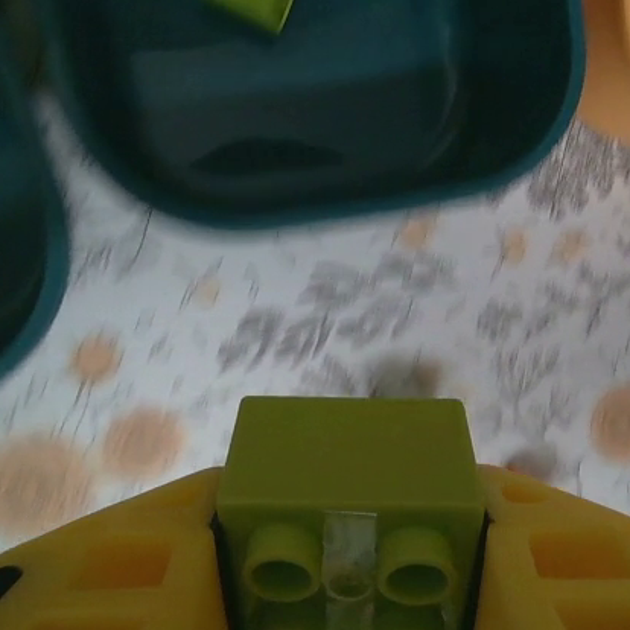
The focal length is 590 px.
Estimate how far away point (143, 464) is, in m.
0.231
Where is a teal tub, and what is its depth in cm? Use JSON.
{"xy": [522, 89], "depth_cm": 21.0}
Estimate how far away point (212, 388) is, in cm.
23.5
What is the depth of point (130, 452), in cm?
22.9
